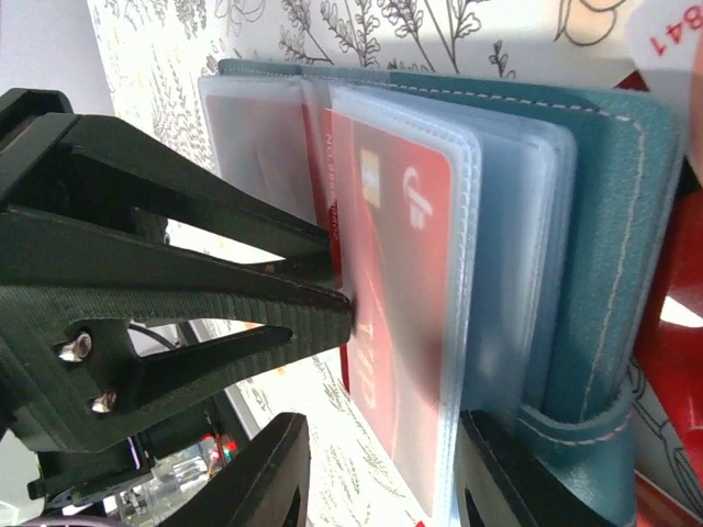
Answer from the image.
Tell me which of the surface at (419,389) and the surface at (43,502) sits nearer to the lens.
The surface at (419,389).
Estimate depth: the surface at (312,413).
Approx. 0.230 m.
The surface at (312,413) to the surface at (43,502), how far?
Approx. 0.259 m.
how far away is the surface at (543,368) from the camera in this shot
Approx. 0.076 m.
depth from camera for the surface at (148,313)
Approx. 0.101 m.
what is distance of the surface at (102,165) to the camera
Approx. 0.121 m.
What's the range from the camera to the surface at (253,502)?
Approx. 0.062 m.
